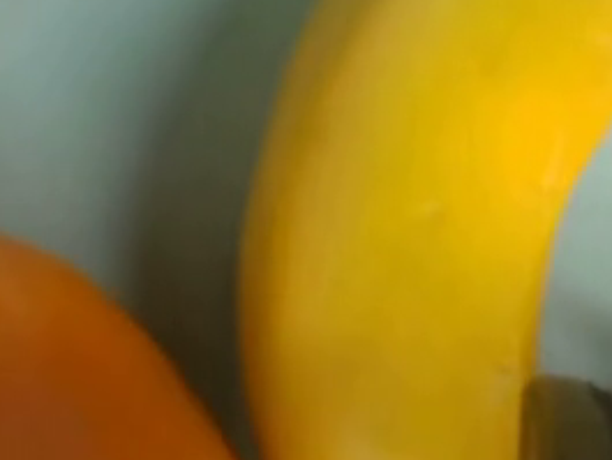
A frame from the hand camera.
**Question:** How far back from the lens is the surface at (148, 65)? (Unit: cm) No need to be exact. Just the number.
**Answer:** 18

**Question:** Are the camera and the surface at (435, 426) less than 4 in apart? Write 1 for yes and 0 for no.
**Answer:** 0

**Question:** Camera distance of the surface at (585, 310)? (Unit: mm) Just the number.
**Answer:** 194

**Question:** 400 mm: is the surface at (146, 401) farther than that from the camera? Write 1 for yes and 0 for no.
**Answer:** 0

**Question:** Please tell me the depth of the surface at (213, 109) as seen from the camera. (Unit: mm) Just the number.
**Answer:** 179

